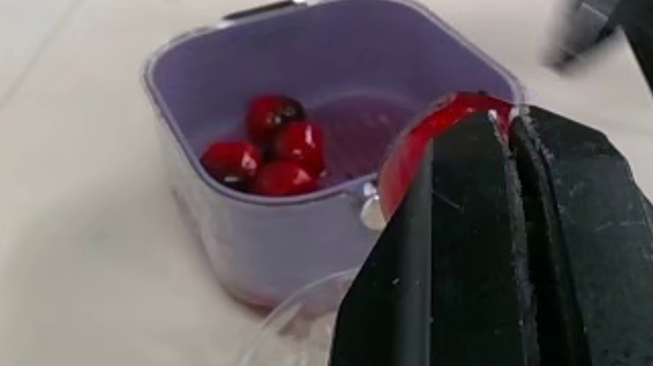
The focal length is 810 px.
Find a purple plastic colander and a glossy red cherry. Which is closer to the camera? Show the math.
Purple plastic colander: pixel (369, 59), depth ~ 44.8 cm
Glossy red cherry: pixel (273, 114), depth ~ 40.3 cm
Compare the depths: 40.3 < 44.8
Closer: glossy red cherry
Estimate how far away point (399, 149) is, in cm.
11.9
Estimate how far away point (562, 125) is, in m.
0.085
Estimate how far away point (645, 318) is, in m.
0.061
